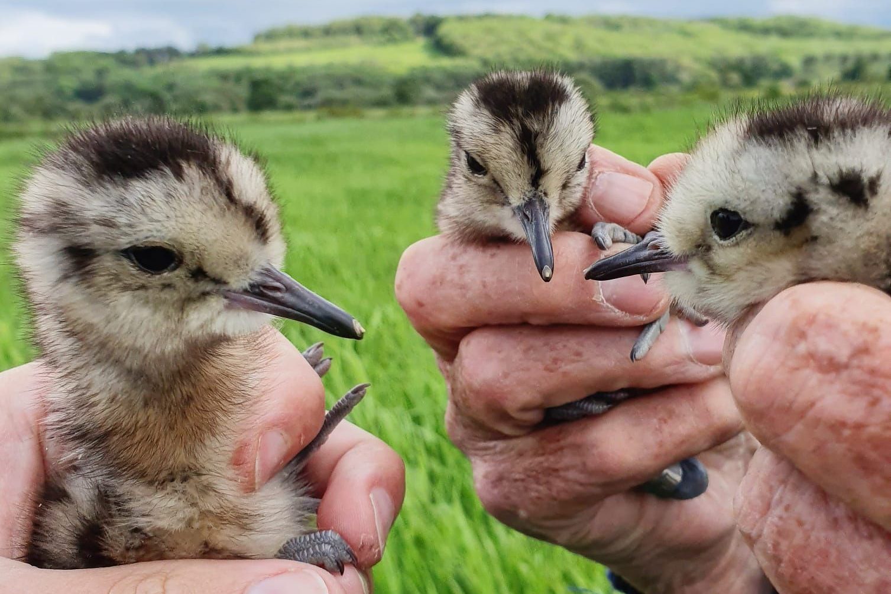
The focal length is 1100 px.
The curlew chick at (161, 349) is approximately 5.5cm in width.
